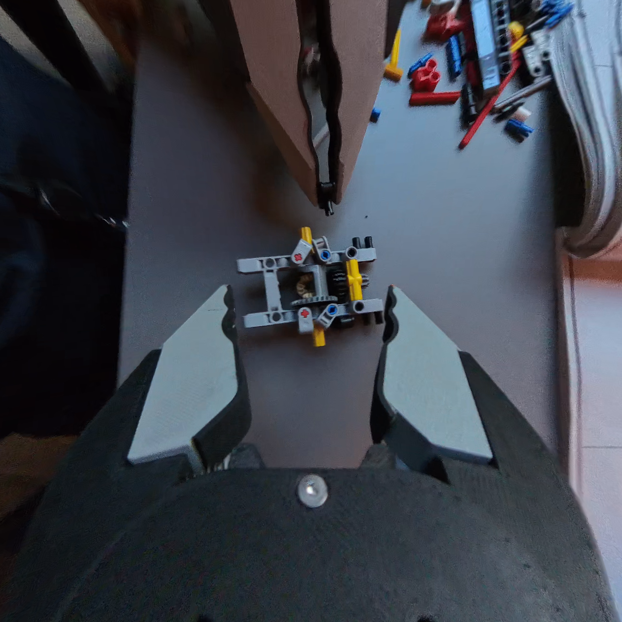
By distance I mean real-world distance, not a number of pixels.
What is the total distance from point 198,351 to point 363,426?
0.423 feet

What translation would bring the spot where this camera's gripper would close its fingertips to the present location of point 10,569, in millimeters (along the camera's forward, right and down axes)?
(48, -231, 212)

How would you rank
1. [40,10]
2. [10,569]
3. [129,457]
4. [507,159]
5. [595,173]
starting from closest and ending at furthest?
1. [129,457]
2. [595,173]
3. [507,159]
4. [10,569]
5. [40,10]

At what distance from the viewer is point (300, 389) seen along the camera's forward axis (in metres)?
0.174

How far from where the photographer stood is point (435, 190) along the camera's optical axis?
17.3cm

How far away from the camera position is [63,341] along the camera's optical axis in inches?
7.63

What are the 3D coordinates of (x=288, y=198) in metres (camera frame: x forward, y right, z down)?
(0.176, -0.015, -0.076)

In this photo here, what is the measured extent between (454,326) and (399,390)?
4.72 inches

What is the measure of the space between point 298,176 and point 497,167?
13.5 centimetres

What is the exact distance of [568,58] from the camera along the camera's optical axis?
16.4 centimetres

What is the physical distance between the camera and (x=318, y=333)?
0.511 feet

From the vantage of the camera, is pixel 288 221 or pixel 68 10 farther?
pixel 68 10

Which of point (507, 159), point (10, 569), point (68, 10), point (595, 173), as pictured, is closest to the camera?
point (595, 173)

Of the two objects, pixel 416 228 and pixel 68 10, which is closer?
pixel 416 228

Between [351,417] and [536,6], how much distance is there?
0.941ft

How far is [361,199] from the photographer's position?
175 mm

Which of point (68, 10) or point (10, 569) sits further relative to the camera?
point (68, 10)

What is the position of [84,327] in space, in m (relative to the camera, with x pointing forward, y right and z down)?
(0.205, -0.178, 0.013)

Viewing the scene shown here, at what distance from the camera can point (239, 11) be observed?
9.8 centimetres

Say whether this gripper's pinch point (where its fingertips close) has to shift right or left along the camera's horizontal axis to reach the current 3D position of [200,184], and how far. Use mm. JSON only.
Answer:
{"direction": "left", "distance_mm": 75}

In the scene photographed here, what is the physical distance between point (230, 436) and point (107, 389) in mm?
279

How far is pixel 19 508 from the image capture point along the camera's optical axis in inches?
11.31

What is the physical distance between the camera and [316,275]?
0.154m

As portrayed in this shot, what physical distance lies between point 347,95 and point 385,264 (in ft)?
0.305

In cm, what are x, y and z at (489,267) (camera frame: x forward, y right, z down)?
(17.2, 11.7, -2.9)

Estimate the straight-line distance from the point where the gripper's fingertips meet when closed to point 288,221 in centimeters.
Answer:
5.4

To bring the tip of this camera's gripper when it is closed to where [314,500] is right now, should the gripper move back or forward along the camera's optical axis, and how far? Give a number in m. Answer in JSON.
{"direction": "back", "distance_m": 0.100}
